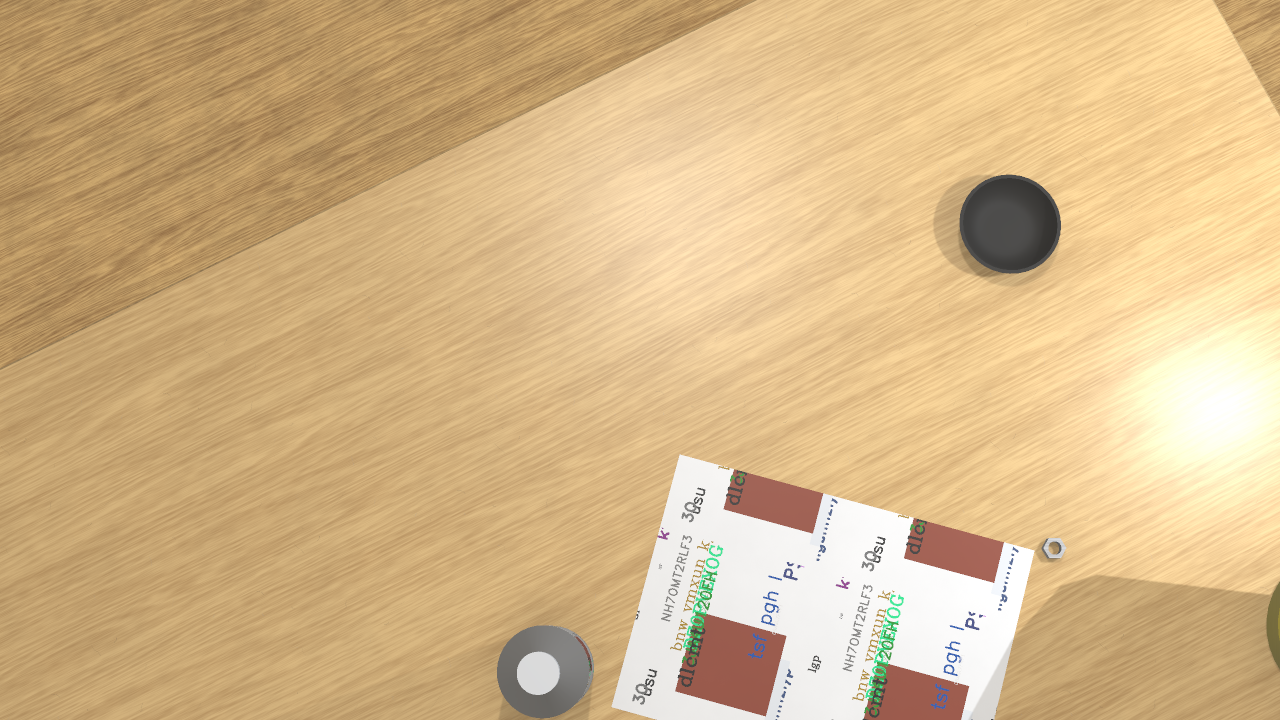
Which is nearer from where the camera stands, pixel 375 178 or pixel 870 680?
pixel 870 680

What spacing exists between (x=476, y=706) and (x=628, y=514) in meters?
0.196

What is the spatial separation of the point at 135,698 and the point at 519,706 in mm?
343

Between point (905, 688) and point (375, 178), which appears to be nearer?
point (905, 688)

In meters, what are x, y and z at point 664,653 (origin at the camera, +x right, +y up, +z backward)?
(0.020, -0.236, -1.438)

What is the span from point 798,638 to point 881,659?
68mm

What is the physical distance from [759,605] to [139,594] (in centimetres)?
50.1

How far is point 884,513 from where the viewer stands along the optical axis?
1454 mm

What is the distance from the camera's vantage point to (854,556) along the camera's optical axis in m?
1.449

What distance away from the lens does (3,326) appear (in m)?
2.254

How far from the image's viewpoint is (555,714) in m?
1.308

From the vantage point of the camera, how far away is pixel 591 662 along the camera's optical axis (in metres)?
1.387

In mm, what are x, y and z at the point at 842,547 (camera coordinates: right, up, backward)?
(164, -152, -1450)

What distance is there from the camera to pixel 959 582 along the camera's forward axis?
144.5cm

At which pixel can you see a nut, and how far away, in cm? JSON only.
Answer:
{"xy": [1060, 545], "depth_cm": 144.2}

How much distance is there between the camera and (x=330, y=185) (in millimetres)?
2278

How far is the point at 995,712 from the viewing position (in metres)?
1.429

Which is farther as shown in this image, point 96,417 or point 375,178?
point 375,178
